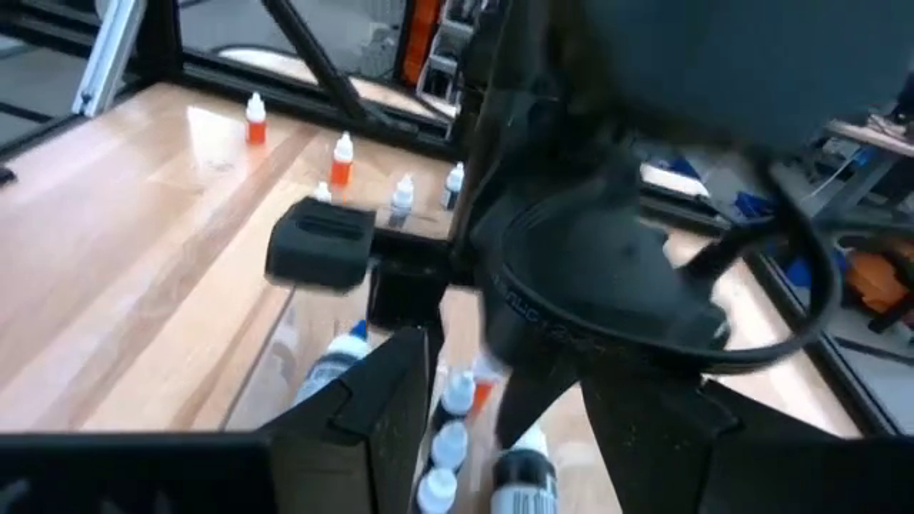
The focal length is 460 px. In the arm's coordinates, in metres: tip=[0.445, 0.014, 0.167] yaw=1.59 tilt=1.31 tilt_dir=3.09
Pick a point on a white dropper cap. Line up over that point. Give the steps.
White dropper cap: pixel (452, 437)
Spot straight below the gripper: below the picture
Gap right in the picture: about 0.019 m
Gap up in the picture: about 0.058 m
Picture right, in the arm's axes = (cos(yaw), sin(yaw)) = (cos(1.59), sin(1.59)) = (-0.019, 1.000)
Picture up, in the arm's axes = (-sin(yaw), cos(yaw)) = (-1.000, -0.019)
Move = gap right * picture right + gap up * picture up = 0.019 * (-0.019, 1.000) + 0.058 * (-1.000, -0.019) = (-0.058, 0.018) m
Goal = tip + move = (0.445, 0.014) + (-0.058, 0.018) = (0.387, 0.032) m
Distance to move = sqrt((-0.058)^2 + 0.018^2) = 0.061 m
Already lined up (within 0.02 m)? 0.061 >= 0.02, so no
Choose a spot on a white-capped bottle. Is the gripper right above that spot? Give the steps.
White-capped bottle: pixel (347, 350)
Spot straight below the gripper: below the picture
Gap right in the picture: about -0.042 m
Gap up in the picture: about 0.108 m
Picture right, in the arm's axes = (cos(yaw), sin(yaw)) = (cos(1.59), sin(1.59)) = (-0.019, 1.000)
Picture up, in the arm's axes = (-sin(yaw), cos(yaw)) = (-1.000, -0.019)
Move = gap right * picture right + gap up * picture up = -0.042 * (-0.019, 1.000) + 0.108 * (-1.000, -0.019) = (-0.107, -0.044) m
Goal = tip + move = (0.445, 0.014) + (-0.107, -0.044) = (0.338, -0.030) m
Distance to move = sqrt((-0.107)^2 + (-0.044)^2) = 0.116 m
Lined up (within 0.02 m)? 0.116 >= 0.02, so no
